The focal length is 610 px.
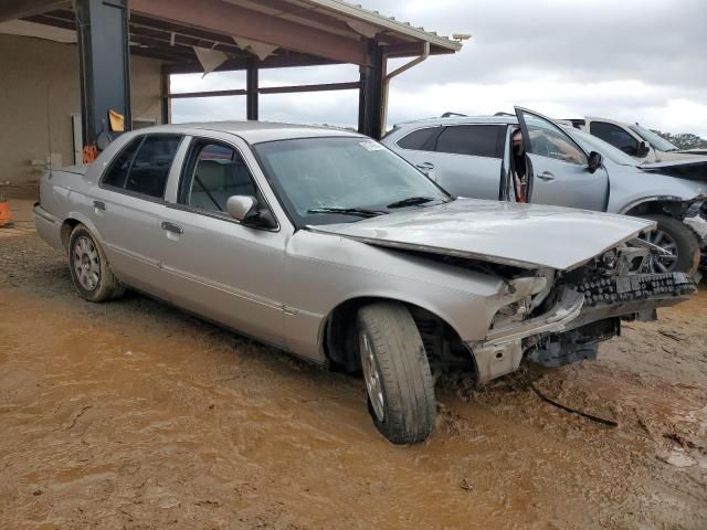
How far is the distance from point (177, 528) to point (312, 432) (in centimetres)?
92

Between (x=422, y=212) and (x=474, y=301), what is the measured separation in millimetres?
1007

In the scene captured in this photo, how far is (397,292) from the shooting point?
114 inches

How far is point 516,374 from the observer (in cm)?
392

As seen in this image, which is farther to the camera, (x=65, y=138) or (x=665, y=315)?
(x=65, y=138)

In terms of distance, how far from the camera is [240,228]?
362cm

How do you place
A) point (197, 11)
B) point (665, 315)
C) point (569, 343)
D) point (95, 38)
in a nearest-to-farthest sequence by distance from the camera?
1. point (569, 343)
2. point (665, 315)
3. point (95, 38)
4. point (197, 11)

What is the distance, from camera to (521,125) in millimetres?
6172

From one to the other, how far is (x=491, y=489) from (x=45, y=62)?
549 inches

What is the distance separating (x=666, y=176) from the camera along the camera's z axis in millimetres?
6289

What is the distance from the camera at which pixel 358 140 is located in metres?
4.37

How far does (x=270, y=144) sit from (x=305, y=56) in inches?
395

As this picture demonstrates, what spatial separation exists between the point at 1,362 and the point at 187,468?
1908 millimetres

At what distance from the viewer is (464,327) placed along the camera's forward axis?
2785mm

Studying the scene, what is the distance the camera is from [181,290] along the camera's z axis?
4078 millimetres

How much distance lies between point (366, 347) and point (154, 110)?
579 inches

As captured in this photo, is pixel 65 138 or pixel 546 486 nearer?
pixel 546 486

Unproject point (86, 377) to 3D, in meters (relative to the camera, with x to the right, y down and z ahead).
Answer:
(-1.62, 0.68, 3.71)

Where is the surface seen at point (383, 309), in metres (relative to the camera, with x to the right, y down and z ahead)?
(0.15, 0.22, 2.99)

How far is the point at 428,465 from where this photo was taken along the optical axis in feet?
9.30

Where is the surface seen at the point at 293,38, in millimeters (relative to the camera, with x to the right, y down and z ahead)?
(-1026, -3870, 10422)

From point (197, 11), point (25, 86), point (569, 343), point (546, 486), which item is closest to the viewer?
point (546, 486)

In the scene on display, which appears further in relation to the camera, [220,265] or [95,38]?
[95,38]
